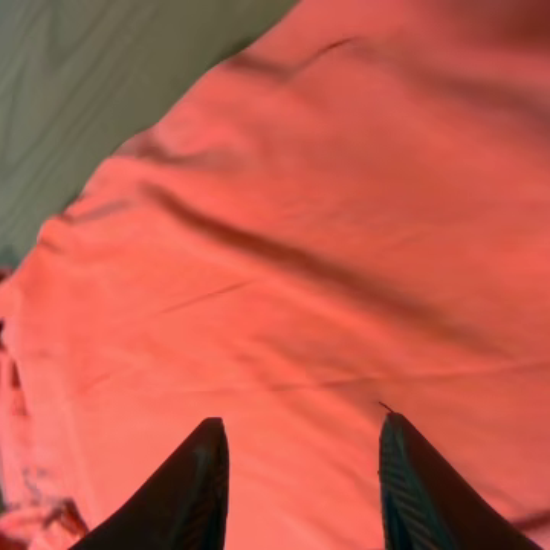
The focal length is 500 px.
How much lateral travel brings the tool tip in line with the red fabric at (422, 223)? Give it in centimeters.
right: 5.5 centimeters
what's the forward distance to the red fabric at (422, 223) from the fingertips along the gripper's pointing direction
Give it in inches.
about 5.7 inches
